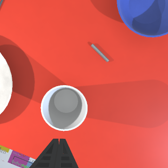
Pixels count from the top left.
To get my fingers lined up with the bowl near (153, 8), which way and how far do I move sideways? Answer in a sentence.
Relative to the jaws, the side-to-side position of the bowl near (153, 8) is 16.5 centimetres to the right.
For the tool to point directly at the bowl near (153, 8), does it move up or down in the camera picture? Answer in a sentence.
The gripper, to aim squarely at the bowl near (153, 8), must move in the image up.
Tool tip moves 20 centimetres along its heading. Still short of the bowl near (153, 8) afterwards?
Yes.
